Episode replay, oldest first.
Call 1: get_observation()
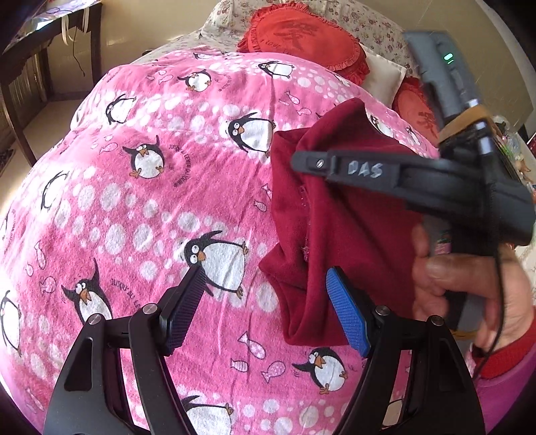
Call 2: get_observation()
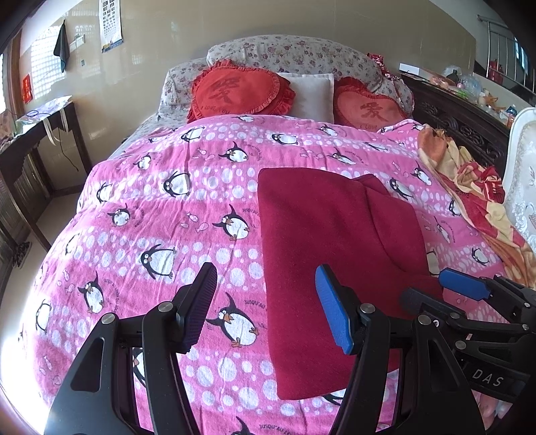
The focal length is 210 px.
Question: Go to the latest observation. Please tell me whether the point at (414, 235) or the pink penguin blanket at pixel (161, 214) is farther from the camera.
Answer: pink penguin blanket at pixel (161, 214)

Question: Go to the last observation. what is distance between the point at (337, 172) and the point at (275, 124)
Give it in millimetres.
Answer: 205

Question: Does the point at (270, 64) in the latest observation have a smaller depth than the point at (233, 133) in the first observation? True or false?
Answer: False.

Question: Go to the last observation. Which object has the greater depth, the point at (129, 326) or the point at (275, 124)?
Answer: point at (275, 124)

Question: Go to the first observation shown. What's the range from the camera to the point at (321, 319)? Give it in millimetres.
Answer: 129

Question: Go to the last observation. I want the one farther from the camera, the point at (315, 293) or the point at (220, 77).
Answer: point at (220, 77)

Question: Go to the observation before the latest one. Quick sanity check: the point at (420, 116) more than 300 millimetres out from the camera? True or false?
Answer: True.

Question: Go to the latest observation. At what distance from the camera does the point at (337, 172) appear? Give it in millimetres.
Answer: 312

